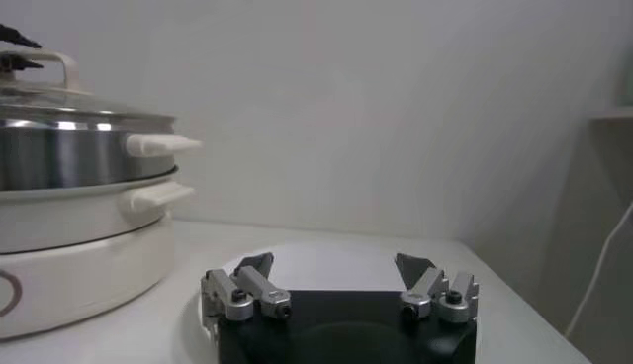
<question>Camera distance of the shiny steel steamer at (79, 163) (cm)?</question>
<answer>approx. 30.7 cm</answer>
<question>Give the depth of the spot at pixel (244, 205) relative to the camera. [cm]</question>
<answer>approx. 69.7 cm</answer>
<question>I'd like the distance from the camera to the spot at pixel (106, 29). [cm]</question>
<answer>approx. 65.9 cm</answer>
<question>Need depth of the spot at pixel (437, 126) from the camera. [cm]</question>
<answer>approx. 64.0 cm</answer>
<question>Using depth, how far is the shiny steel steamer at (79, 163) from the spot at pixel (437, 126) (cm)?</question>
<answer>approx. 57.8 cm</answer>
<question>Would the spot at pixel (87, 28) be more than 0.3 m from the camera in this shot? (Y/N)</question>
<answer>Y</answer>
